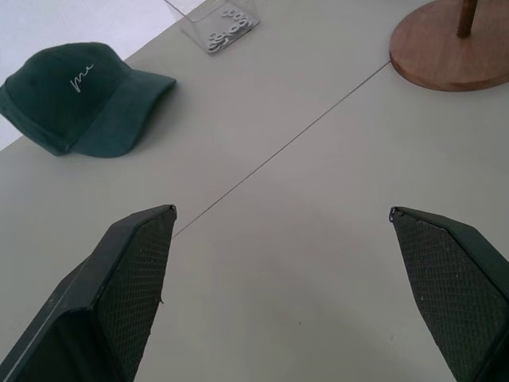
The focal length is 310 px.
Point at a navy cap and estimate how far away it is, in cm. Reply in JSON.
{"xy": [79, 99], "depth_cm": 43.5}
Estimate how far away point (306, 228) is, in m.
0.271
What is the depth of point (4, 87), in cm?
42.5
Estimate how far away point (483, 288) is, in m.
0.062
